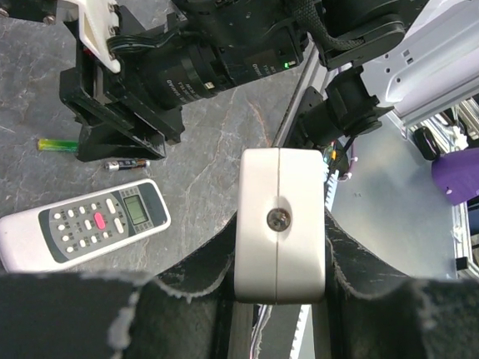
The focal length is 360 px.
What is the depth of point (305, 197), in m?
0.083
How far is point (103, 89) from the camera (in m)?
0.217
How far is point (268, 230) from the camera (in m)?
0.080
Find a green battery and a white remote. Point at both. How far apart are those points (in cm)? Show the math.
Green battery: pixel (57, 146), depth ≈ 31.8 cm
White remote: pixel (50, 237), depth ≈ 27.9 cm
Gap across the image ≈ 7.6 cm
Depth gap = 31.8 - 27.9 = 3.9 cm
Straight-line distance = √(gap across the image² + depth gap²) = √(7.6² + 3.9²) = 8.5 cm
